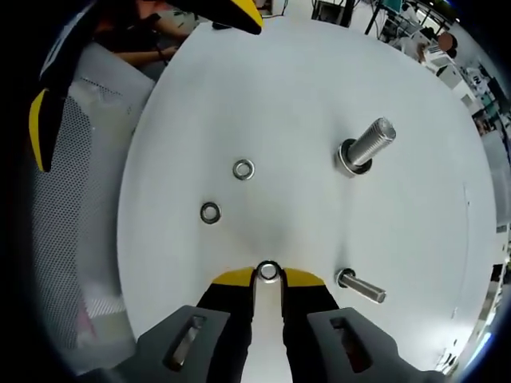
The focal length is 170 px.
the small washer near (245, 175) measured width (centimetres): 1.9
